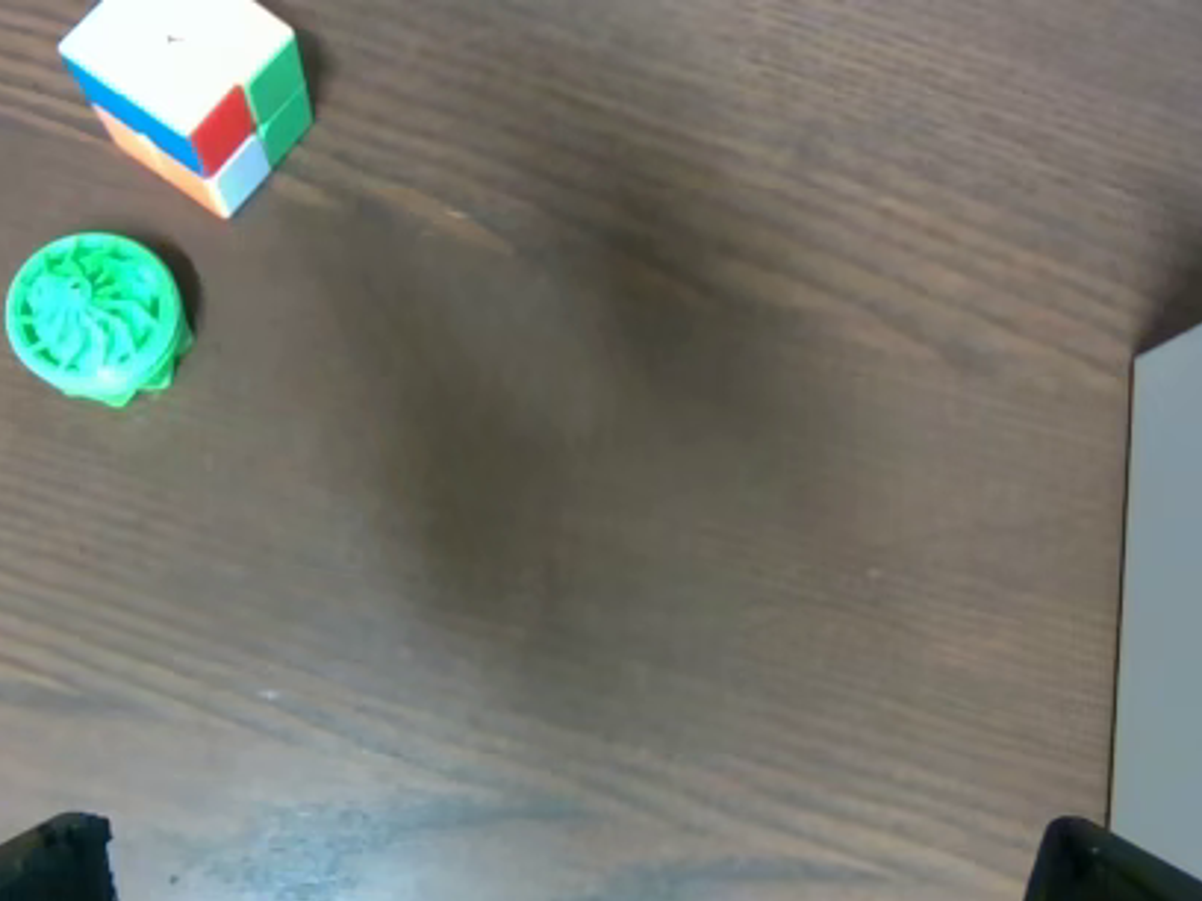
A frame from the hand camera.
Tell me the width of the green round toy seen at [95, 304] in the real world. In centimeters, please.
5.5 centimeters
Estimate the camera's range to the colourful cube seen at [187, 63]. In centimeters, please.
It's 28.5 centimeters away.
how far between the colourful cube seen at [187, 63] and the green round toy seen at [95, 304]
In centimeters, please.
approx 7.8 centimeters
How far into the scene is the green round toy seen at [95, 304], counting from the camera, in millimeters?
Somewhere near 296 millimeters.
